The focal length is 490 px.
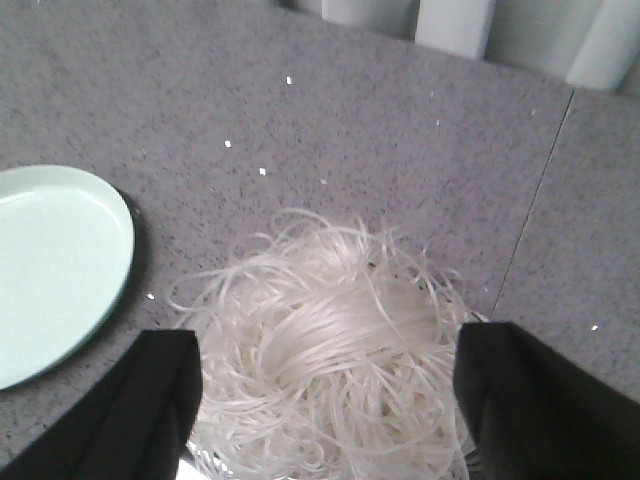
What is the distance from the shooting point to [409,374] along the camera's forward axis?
11.01 inches

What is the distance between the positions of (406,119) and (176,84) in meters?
0.220

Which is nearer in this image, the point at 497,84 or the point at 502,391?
the point at 502,391

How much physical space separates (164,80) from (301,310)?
294mm

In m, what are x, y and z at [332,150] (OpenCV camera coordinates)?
(0.013, -0.066, 0.419)

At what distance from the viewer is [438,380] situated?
0.276 meters

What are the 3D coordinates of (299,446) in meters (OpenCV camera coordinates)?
(-0.009, 0.115, 0.262)

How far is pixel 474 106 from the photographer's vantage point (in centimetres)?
44.0

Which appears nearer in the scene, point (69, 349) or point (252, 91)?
point (69, 349)

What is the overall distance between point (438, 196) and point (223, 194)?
17.1cm

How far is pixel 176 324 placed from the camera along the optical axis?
0.335 m

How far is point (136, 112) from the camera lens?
1.488ft

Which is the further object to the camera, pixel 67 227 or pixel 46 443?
pixel 67 227

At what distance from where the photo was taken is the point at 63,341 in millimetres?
330

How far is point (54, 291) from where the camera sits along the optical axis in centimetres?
35.4

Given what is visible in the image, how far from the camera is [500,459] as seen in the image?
0.079m
